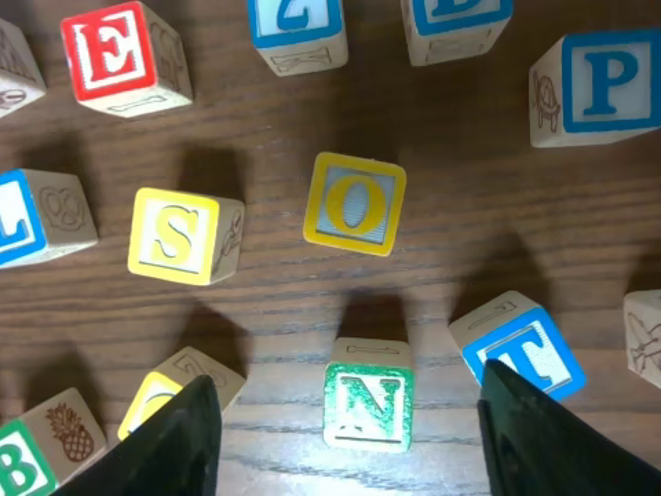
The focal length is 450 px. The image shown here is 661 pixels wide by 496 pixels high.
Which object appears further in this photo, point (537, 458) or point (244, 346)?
point (244, 346)

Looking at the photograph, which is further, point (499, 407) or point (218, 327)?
point (218, 327)

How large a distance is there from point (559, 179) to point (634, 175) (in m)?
0.027

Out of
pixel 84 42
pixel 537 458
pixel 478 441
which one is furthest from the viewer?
pixel 478 441

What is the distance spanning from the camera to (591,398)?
16.9cm

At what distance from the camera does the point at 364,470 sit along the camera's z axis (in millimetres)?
181

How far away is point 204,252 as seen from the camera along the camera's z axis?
0.496 feet

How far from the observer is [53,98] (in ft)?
0.608

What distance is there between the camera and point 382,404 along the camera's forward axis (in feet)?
0.485

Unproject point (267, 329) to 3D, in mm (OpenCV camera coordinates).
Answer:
(-25, 33, 182)

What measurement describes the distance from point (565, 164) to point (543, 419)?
0.125 m

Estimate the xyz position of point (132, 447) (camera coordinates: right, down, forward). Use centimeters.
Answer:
(-3.0, 3.0, 6.8)

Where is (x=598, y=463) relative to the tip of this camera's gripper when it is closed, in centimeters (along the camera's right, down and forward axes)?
(3.4, -0.6, -3.8)

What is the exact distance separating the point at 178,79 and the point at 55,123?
6.2 cm

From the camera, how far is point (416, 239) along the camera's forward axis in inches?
6.79

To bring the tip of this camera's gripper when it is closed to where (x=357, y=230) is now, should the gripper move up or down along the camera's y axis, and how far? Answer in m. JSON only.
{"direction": "up", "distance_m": 0.040}

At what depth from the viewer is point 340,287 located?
17.7 centimetres

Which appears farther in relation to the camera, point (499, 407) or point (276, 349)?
point (276, 349)

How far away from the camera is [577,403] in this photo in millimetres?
170

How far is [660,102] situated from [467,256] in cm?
7.7

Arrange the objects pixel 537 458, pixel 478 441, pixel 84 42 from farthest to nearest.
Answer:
1. pixel 478 441
2. pixel 84 42
3. pixel 537 458

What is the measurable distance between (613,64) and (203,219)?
0.451ft

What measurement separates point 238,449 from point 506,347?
4.61 inches

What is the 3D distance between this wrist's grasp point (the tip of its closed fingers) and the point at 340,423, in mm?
61

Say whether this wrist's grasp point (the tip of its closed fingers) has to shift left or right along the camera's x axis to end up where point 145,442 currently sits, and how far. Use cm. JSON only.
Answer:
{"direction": "left", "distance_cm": 2.9}

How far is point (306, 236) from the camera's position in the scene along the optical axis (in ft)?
0.481

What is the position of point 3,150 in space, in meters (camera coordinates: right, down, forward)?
(-0.139, -0.041, 0.189)
